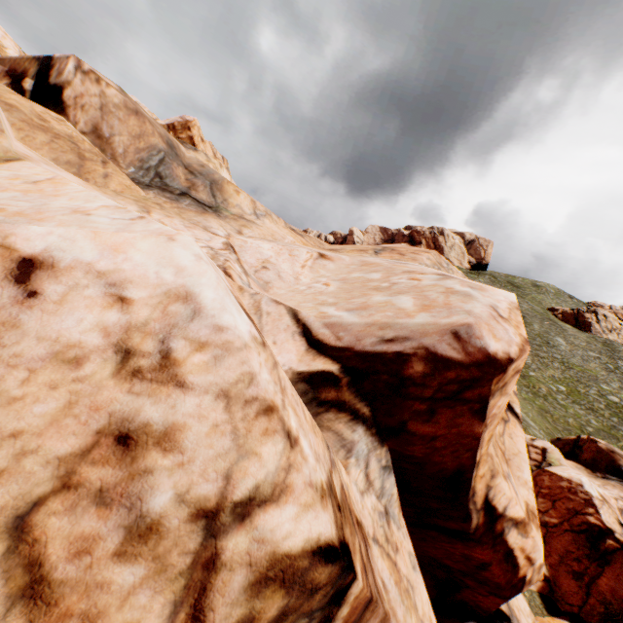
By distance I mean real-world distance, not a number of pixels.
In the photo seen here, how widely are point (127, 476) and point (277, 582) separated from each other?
1715 millimetres

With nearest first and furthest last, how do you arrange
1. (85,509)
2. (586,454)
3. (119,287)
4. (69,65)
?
(85,509) → (119,287) → (69,65) → (586,454)

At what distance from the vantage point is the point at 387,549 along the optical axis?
5.02m

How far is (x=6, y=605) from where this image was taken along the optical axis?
221 cm

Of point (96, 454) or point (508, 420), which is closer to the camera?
point (96, 454)

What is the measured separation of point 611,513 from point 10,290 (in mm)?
26074

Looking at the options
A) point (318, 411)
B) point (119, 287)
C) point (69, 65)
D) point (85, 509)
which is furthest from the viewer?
point (69, 65)

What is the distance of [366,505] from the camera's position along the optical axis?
5.25 meters

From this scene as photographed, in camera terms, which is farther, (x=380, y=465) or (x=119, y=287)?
(x=380, y=465)

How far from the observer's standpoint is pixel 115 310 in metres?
3.16

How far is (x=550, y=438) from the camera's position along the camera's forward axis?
1113 inches

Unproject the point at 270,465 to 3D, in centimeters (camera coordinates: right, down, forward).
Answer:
(-43, 161, 325)

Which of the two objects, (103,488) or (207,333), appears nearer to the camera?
(103,488)

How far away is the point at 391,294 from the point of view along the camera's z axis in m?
7.68

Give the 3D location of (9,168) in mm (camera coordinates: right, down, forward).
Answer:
(-5071, -2393, 5227)

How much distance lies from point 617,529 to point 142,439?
24.0 meters

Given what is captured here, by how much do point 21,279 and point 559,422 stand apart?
42.9 m

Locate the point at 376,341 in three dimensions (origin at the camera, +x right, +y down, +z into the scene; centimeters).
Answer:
(130, 59, 624)

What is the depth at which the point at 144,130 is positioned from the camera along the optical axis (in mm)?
11617

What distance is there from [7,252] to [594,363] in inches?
2632

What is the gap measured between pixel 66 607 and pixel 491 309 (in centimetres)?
754

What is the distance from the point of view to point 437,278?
27.3 ft

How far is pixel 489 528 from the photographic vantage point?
711 cm
